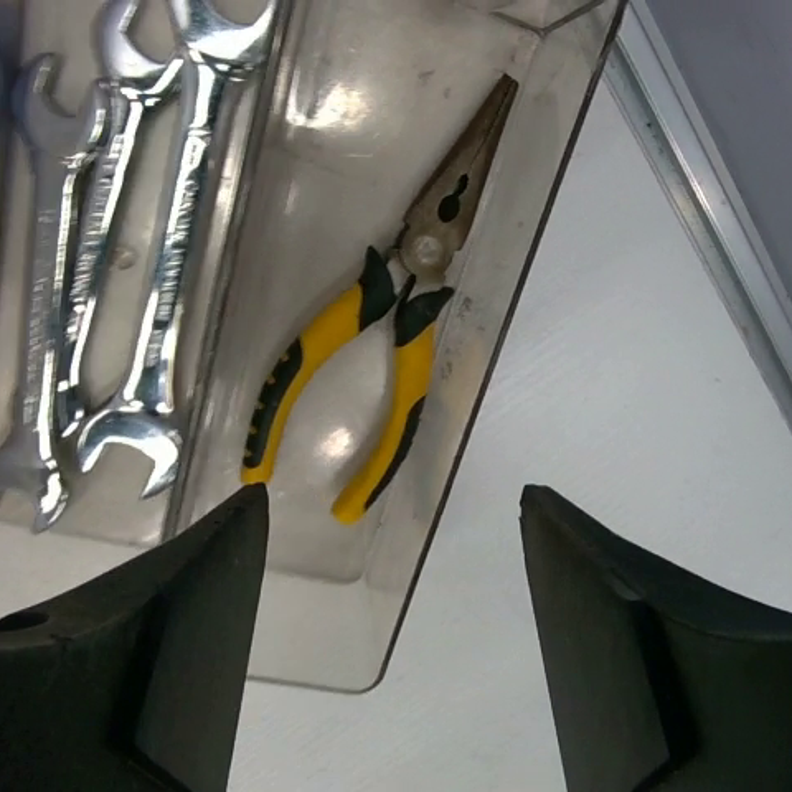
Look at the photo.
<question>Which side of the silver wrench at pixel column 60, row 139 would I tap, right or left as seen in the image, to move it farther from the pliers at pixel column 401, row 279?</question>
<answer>right</answer>
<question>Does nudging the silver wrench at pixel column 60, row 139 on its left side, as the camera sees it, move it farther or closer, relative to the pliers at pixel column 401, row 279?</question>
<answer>closer</answer>
